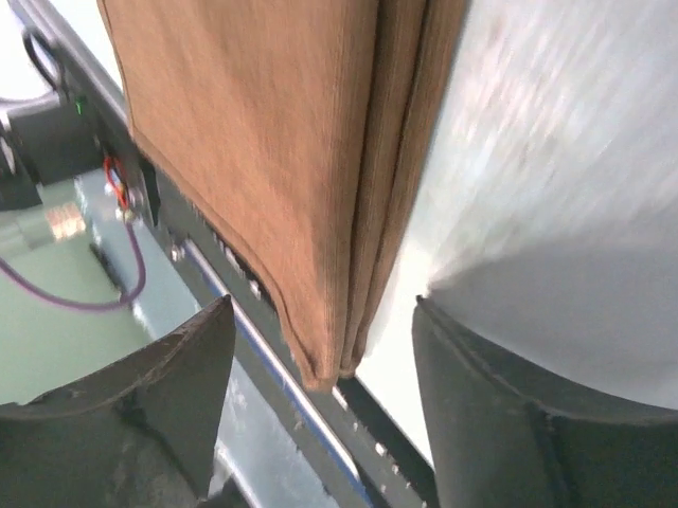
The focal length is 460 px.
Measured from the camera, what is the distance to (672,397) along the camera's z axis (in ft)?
0.309

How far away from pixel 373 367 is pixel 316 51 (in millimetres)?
128

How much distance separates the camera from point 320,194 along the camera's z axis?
0.456ft

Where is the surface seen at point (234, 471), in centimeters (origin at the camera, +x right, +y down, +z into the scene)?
(-15.7, 32.7, 67.9)

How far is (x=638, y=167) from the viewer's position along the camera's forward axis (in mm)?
81

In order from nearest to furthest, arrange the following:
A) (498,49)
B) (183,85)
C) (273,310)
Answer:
1. (498,49)
2. (183,85)
3. (273,310)

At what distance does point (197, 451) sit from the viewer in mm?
113

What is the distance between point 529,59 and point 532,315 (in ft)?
0.197

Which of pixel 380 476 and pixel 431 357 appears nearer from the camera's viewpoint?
pixel 431 357

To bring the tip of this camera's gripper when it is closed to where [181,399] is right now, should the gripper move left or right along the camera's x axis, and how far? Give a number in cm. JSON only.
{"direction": "left", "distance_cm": 3.0}

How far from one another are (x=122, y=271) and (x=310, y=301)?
678 mm

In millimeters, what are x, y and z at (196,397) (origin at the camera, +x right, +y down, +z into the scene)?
(-35, 36, 112)

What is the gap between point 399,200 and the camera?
0.426 feet

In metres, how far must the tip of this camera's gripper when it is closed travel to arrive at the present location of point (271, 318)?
0.122

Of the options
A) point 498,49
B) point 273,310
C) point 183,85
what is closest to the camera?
point 498,49

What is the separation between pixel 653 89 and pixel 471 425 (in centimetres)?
7.2

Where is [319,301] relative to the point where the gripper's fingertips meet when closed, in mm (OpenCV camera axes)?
(-2, 0, 12)

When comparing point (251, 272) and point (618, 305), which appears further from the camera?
point (251, 272)

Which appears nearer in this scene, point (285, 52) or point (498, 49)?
point (498, 49)

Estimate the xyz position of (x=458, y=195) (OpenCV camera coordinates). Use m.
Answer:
(0.030, -0.015, 0.117)

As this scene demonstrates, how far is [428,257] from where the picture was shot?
0.445 feet

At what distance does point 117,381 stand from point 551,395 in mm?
75

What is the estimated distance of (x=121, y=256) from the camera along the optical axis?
0.695 meters

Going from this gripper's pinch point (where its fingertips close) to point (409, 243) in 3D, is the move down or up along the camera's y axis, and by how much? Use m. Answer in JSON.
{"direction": "up", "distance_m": 0.020}

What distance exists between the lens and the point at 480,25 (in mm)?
93

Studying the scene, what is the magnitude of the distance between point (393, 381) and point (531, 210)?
0.104 meters

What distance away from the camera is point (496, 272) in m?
0.118
